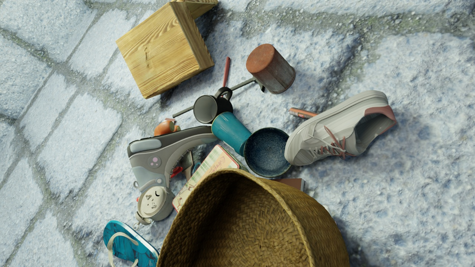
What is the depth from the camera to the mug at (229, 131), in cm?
87.9
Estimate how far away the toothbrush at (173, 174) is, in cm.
102.4
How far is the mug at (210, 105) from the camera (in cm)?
94.0
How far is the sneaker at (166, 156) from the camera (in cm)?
93.2
